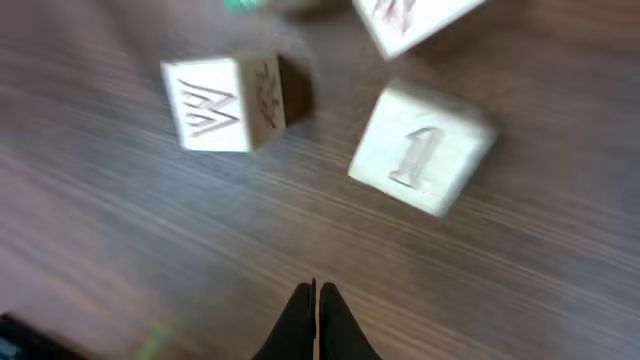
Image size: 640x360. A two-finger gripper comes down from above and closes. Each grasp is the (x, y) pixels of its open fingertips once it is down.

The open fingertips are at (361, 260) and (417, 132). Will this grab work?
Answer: No

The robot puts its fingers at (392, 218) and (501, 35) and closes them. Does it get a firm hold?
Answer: Yes

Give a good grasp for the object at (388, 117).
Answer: [[346, 102], [496, 165]]

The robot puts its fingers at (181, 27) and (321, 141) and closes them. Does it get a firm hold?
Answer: Yes

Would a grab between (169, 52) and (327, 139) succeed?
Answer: Yes

